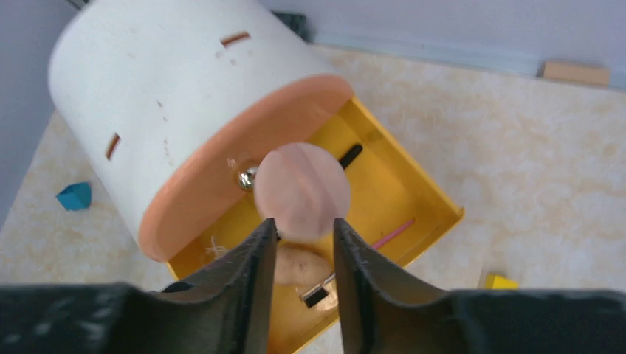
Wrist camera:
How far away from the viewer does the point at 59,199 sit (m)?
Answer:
approximately 0.473 m
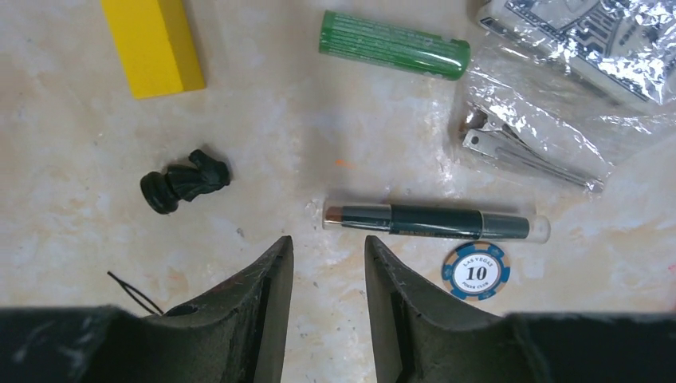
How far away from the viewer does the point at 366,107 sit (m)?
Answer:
approximately 0.179 m
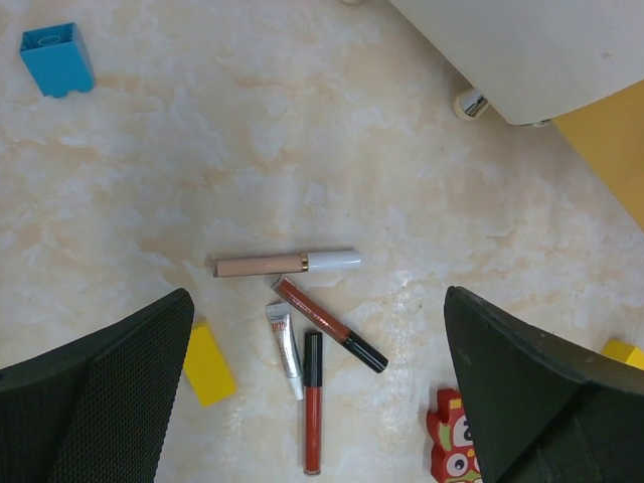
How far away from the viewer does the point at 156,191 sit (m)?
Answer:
approximately 0.297 m
